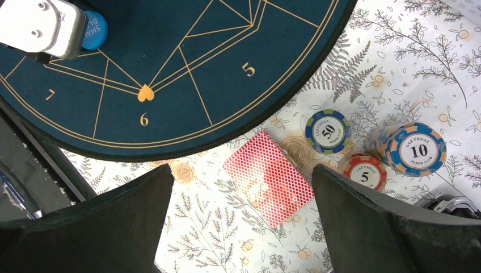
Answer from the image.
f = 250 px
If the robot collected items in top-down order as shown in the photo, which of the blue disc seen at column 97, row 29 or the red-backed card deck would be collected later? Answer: the red-backed card deck
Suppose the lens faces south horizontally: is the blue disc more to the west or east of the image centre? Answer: east
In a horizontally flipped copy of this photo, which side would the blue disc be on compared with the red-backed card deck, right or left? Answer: right
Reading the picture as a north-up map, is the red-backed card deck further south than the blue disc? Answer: yes
